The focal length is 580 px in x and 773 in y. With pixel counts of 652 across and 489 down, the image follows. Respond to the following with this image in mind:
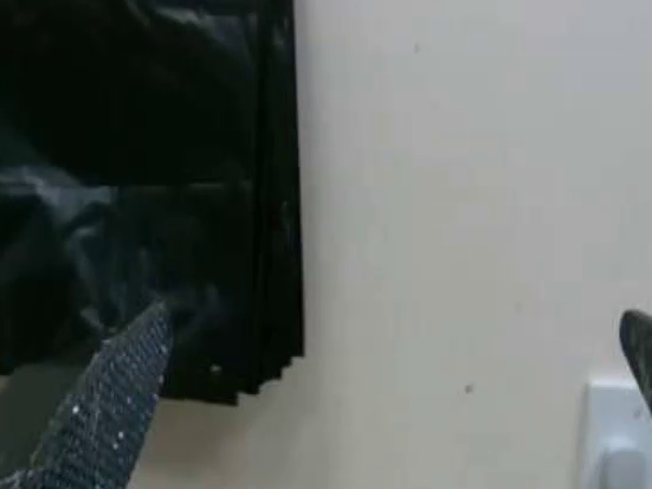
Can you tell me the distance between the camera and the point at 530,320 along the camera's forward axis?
17.60 inches

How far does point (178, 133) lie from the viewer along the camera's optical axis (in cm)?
37.5

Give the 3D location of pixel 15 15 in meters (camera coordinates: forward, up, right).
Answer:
(0.381, 0.108, -0.196)

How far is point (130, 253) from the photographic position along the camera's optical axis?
38.2 cm

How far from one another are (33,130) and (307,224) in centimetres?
19.0

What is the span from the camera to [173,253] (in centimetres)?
38.0

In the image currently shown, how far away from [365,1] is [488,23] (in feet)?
0.298

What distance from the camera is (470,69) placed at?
1.395 feet

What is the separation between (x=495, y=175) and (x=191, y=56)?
22.8 cm

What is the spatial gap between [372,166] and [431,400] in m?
0.149

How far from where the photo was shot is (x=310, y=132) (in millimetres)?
433

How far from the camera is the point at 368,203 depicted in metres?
0.438

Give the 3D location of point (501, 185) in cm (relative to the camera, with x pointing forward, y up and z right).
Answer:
(43.5, 3.4, 13.4)

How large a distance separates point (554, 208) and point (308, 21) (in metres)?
0.214

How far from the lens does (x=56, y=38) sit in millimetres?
379

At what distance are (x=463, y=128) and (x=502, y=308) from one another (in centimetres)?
11.0

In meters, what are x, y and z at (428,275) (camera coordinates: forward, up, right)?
(0.445, -0.019, 0.081)

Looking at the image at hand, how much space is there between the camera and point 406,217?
0.439m
